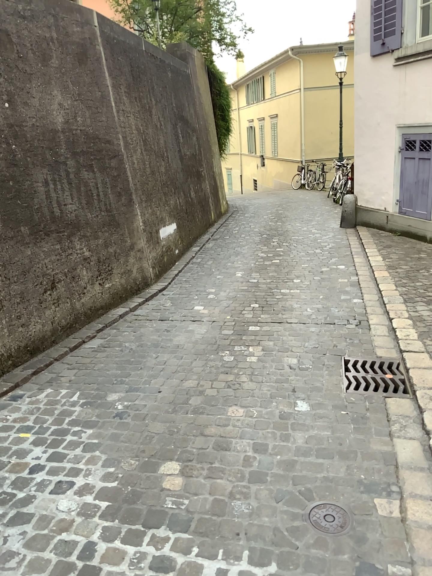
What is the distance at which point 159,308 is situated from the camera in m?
4.58

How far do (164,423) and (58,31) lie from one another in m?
3.41

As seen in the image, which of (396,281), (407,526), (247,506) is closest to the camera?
(407,526)

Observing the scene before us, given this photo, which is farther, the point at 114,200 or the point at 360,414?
the point at 114,200

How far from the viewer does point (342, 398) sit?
2793 millimetres

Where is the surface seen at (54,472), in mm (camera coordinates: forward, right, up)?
(2256, -768, -878)

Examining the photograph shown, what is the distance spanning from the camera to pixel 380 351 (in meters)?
3.41

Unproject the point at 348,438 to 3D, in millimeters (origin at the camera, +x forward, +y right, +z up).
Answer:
(2402, 662, -765)

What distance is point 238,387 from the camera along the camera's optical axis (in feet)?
9.82

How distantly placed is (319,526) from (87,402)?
1573 millimetres

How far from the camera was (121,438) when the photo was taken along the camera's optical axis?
8.20ft

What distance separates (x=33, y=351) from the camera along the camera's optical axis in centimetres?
356

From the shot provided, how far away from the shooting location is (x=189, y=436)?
2494 mm

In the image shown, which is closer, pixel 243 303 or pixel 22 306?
pixel 22 306

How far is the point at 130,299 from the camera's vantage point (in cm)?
488

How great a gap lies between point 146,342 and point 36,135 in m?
1.82

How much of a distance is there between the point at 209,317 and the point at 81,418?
5.78ft

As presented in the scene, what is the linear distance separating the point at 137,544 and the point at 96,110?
3900 millimetres

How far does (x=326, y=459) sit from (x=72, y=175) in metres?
3.08

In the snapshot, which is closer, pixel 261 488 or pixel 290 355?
pixel 261 488

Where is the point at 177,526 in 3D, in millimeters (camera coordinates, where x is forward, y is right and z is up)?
(1894, -155, -951)

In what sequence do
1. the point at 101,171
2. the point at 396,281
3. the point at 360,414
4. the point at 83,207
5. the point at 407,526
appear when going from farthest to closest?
the point at 396,281, the point at 101,171, the point at 83,207, the point at 360,414, the point at 407,526

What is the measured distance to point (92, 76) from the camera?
4527mm
